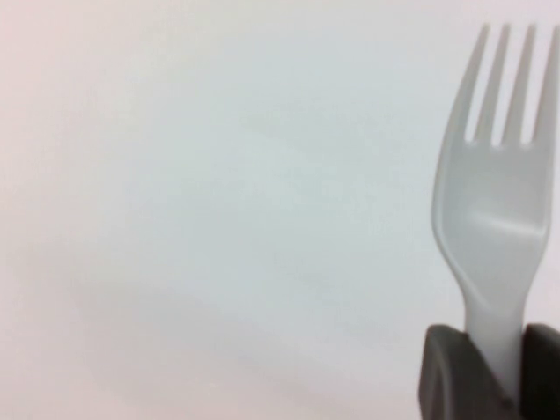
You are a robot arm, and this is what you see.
The point at column 43, row 273 and the point at column 400, row 366: which is further from the camera?
=> the point at column 43, row 273
What depth would a depth sensor at the camera report for the point at column 173, row 375?
=> around 15.9in
I'd like the distance from the camera to the point at column 151, row 372.
=> around 16.1in
